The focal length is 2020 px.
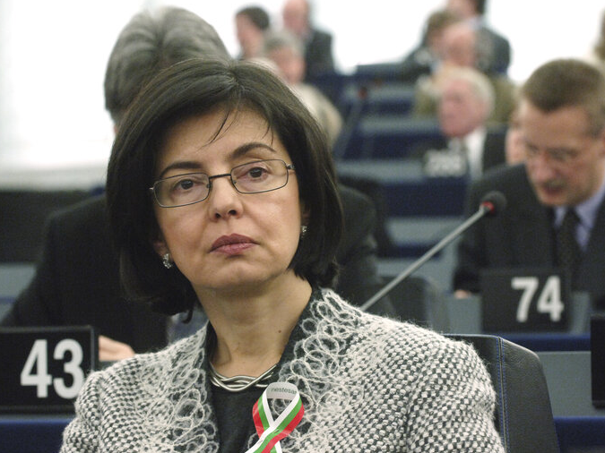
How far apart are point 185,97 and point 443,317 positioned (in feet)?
5.93

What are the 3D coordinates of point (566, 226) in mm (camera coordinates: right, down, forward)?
(762, -1, 5850)

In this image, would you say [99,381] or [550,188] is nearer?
[99,381]

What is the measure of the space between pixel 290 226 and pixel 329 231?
213mm

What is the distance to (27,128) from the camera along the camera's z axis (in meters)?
16.1

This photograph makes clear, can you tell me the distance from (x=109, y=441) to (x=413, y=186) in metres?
7.35

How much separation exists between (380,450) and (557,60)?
3.62 m

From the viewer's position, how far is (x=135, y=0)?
686 inches

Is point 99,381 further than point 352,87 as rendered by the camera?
No

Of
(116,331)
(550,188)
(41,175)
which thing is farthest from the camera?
(41,175)

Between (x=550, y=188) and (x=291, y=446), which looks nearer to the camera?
(x=291, y=446)

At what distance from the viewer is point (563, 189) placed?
5741mm

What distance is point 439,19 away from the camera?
13.8 metres

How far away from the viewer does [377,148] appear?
1201cm

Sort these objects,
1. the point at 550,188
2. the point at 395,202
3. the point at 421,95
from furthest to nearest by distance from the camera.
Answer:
the point at 421,95
the point at 395,202
the point at 550,188

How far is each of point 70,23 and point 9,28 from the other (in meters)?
0.48

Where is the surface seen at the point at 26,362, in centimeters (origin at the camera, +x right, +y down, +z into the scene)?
(-48, 23, 350)

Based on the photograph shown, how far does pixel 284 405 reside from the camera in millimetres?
2619

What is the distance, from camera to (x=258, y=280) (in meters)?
2.64

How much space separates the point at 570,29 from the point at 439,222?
820cm

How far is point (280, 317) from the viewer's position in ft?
9.09

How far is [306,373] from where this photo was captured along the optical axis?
265cm

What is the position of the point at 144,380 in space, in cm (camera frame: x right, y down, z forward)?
(-23, 22, 291)
